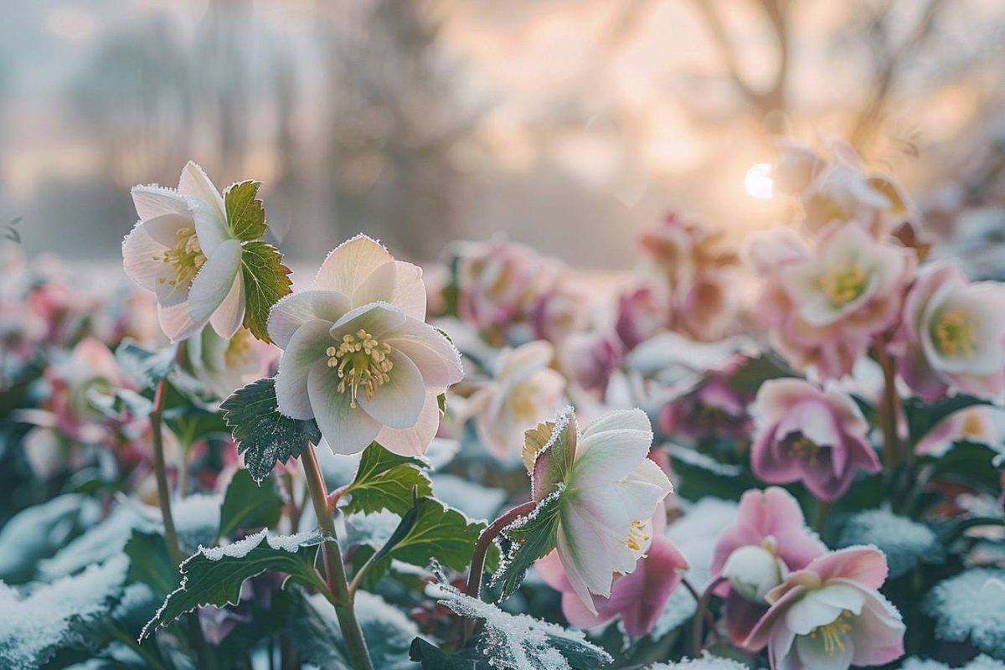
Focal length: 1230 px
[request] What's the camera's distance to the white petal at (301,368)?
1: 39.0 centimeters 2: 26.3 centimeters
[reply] 1
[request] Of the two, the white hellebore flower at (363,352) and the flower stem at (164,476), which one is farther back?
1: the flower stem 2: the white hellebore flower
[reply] 1
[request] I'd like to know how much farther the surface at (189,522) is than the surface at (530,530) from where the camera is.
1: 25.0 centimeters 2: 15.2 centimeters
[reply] 2
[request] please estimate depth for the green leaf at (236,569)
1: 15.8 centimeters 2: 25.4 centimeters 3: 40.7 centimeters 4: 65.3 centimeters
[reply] 3
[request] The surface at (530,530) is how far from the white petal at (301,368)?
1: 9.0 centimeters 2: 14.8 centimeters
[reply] 1
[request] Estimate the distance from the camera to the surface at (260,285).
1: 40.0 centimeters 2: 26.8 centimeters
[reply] 1
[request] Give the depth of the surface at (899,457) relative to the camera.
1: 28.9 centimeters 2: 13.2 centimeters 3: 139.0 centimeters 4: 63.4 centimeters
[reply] 4
